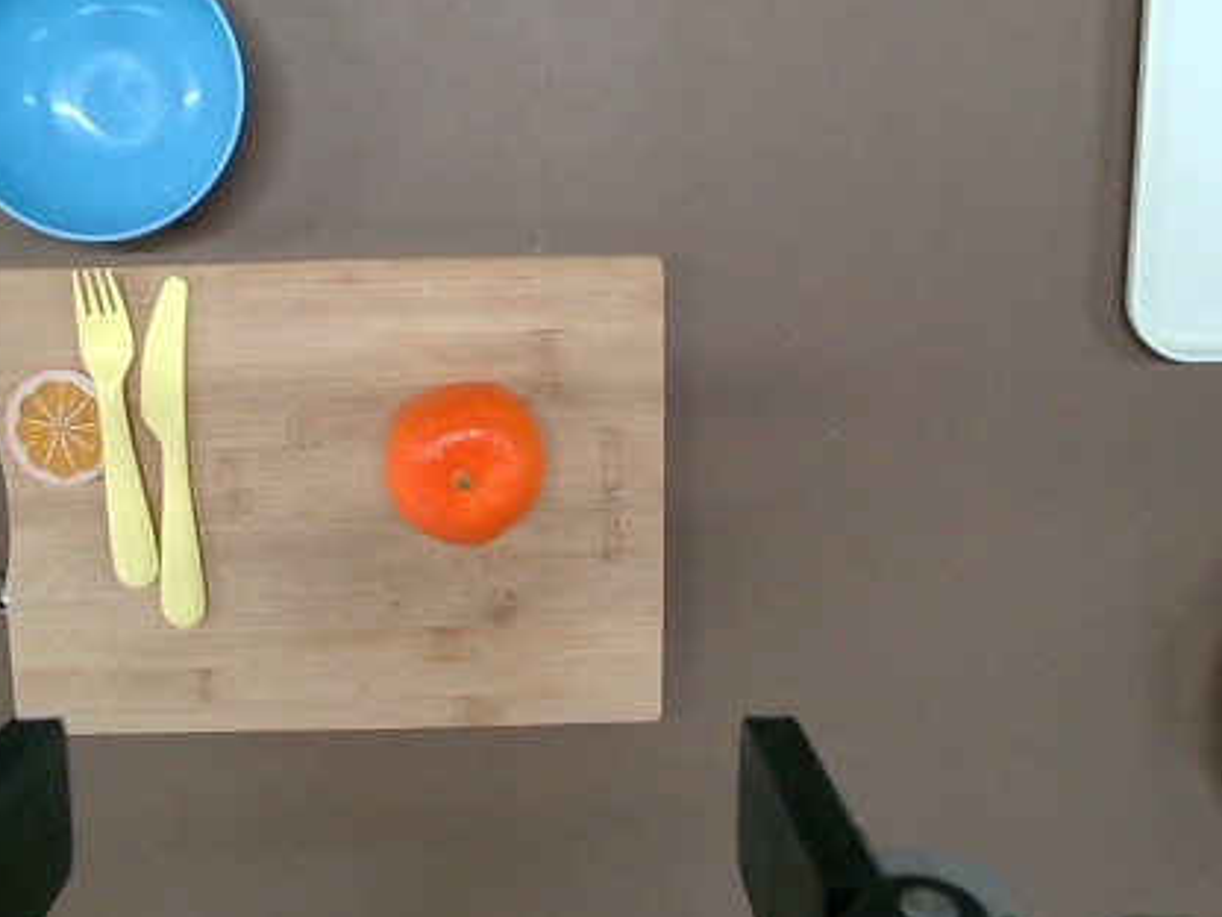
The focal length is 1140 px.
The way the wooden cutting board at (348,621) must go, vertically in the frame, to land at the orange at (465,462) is up.
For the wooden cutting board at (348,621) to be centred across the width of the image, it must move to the right.
